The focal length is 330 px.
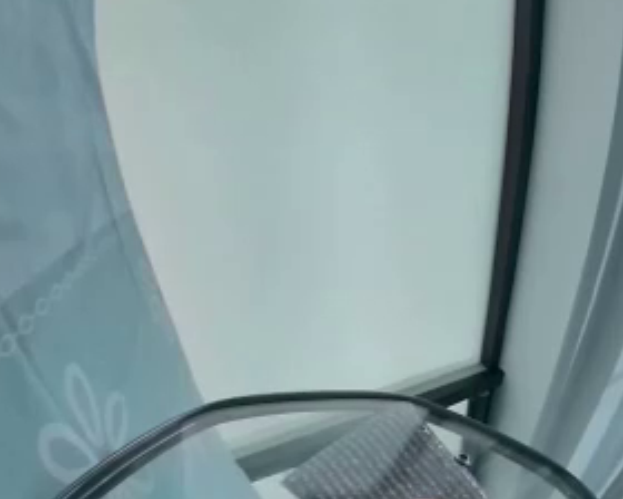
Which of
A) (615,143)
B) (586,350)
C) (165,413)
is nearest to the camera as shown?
(165,413)

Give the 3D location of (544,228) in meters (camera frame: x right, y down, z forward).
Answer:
(0.732, -0.116, 0.947)

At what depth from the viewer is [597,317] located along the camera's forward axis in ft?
2.88

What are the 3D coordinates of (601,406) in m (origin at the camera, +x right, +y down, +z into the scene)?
(1.108, 0.547, 0.867)

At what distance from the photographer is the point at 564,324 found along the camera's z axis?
86.1cm

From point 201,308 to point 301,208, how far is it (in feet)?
1.21

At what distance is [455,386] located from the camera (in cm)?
116.0

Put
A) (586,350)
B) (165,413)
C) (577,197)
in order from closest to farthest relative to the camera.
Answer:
(165,413) < (577,197) < (586,350)

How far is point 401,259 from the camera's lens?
104.1cm

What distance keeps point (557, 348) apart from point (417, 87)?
0.93 meters

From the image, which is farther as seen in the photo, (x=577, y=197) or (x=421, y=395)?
(x=421, y=395)

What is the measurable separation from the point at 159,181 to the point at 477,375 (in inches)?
50.08

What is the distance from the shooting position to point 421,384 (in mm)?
1185

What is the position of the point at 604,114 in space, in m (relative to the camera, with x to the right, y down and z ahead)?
(0.715, -0.428, 0.699)

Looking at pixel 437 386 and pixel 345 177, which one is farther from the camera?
pixel 437 386

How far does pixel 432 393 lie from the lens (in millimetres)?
1147

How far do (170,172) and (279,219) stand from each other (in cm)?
28.2

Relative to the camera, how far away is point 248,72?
826mm

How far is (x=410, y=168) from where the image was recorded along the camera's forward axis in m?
0.97

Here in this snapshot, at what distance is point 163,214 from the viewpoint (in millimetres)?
855

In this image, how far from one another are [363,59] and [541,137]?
0.59 metres

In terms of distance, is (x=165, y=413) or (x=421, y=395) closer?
(x=165, y=413)

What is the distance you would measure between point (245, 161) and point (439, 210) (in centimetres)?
57.4
